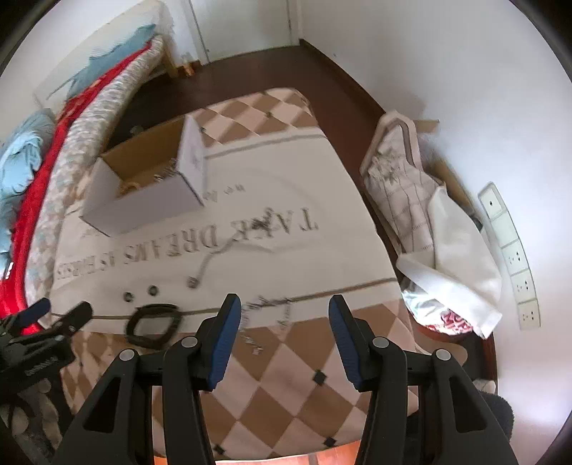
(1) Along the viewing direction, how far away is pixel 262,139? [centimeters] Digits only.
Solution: 30.9
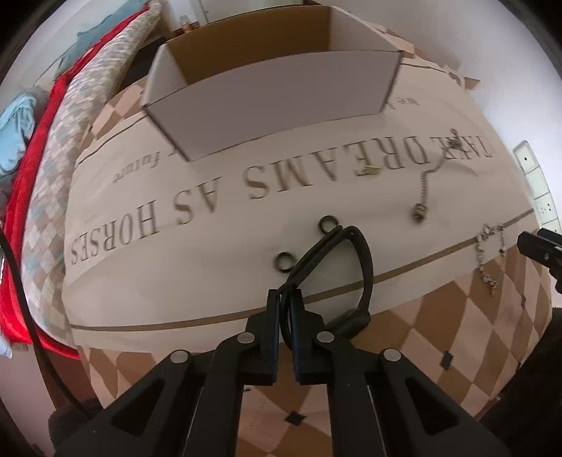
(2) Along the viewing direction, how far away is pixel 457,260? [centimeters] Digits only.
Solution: 12.5
